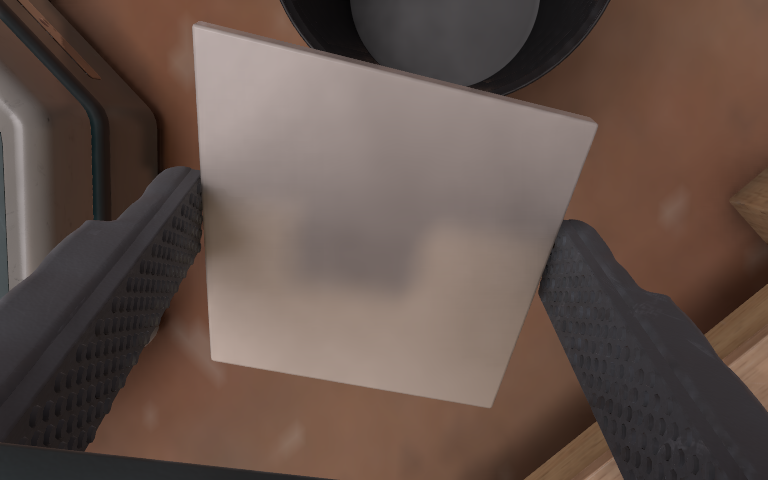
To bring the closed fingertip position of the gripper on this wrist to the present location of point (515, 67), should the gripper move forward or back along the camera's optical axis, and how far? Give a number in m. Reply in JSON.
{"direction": "forward", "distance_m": 0.434}

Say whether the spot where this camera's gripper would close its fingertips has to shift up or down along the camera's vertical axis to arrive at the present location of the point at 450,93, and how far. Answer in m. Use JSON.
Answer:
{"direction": "up", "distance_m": 0.035}

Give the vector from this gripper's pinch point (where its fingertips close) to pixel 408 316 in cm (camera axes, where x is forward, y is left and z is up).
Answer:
(0.2, -0.9, -2.4)

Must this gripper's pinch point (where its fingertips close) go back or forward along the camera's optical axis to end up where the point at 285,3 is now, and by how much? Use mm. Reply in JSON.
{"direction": "forward", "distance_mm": 290}

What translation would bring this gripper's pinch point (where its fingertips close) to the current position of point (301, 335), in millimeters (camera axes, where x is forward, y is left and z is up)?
(4, 22, -29)

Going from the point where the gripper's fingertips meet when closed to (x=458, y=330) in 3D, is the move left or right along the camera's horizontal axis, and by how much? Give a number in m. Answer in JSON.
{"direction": "right", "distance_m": 0.023}

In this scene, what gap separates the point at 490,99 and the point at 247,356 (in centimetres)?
10.0

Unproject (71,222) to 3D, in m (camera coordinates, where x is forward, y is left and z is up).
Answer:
(0.589, 0.250, 0.014)

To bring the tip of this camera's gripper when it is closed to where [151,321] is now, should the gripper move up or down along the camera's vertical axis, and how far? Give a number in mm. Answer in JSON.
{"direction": "down", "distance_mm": 20}

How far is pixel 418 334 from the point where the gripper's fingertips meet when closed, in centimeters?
3.2

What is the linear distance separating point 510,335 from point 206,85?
0.355 ft

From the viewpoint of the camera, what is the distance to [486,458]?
817mm

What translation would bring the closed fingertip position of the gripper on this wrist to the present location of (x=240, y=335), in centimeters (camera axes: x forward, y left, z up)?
(0.4, 3.9, -2.9)

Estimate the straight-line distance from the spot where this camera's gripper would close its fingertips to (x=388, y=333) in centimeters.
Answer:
2.9

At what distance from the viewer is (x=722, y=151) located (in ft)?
2.450

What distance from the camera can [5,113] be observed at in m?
0.535

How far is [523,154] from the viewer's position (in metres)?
0.192

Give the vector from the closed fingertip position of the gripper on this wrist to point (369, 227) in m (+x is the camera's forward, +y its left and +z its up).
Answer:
(-0.009, 0.002, 0.002)

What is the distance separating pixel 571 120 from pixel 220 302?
0.353ft

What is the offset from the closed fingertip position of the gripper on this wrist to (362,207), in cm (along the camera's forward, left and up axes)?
(-1.1, 0.4, 0.7)
